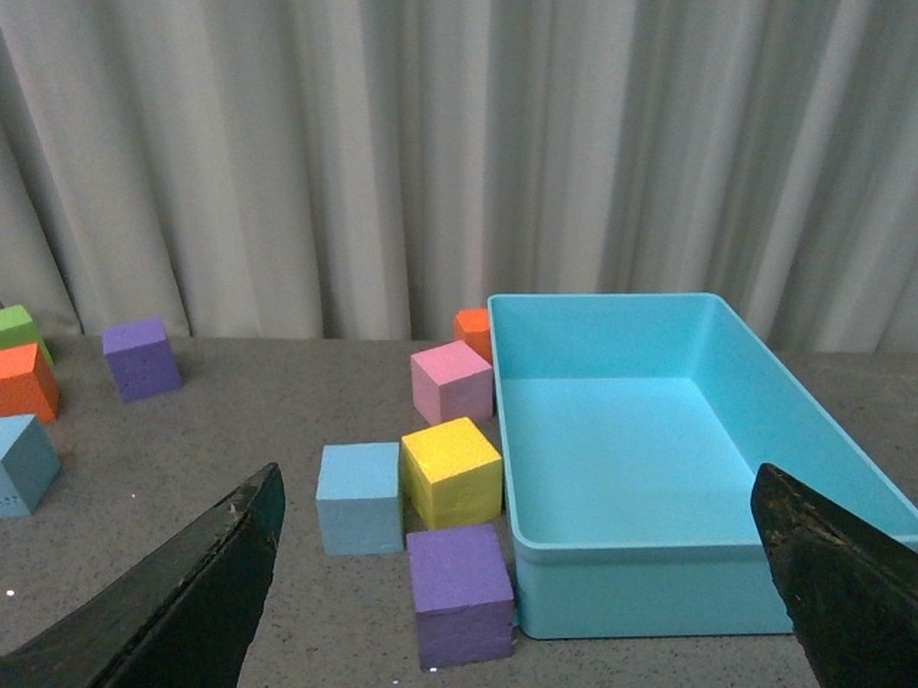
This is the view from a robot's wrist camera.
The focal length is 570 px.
Measure the width of the smooth block at column 359, row 498 from the image. Use centimeters. Round it. Format: JSON
Answer: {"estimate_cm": 6}
Give the true size of the smooth block at column 359, row 498 along its longest axis. Use centimeters. Round it. Format: JSON
Answer: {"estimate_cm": 8}
